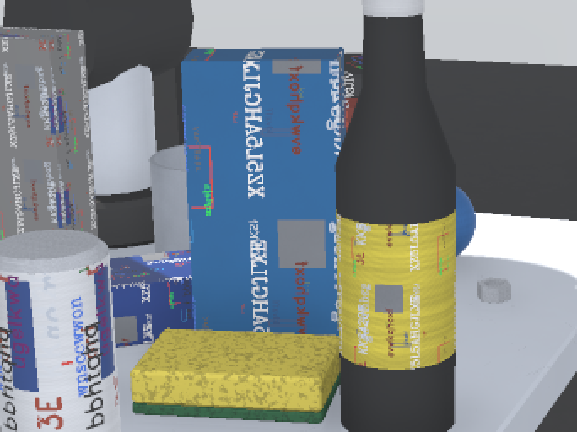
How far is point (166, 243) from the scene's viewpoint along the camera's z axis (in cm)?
103.4

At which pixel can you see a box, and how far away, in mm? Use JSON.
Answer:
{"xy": [264, 186], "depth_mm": 856}

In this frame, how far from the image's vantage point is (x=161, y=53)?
1.13 m

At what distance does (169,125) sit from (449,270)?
201.2 centimetres

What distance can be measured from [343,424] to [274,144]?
0.525 ft

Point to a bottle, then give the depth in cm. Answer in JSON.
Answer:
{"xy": [395, 233], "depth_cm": 74.9}

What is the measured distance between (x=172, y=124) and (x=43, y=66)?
1.81 meters

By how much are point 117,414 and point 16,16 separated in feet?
1.63

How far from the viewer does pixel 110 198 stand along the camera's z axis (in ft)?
3.68

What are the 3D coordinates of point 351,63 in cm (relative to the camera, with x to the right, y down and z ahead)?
(4.1, -9.8, 98.8)

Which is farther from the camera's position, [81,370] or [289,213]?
[289,213]

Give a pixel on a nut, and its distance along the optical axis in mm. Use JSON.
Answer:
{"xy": [495, 291], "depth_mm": 977}

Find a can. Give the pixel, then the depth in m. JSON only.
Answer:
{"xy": [56, 385], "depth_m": 0.660}

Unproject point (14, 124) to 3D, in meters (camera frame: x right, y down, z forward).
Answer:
(-0.170, -0.057, 0.962)

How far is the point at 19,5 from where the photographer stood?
1107mm

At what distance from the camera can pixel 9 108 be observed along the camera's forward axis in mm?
960

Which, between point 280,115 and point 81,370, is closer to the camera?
point 81,370

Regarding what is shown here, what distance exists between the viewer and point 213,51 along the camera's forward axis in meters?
0.87

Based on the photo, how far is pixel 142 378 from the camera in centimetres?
81.8

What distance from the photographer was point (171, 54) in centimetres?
114.3
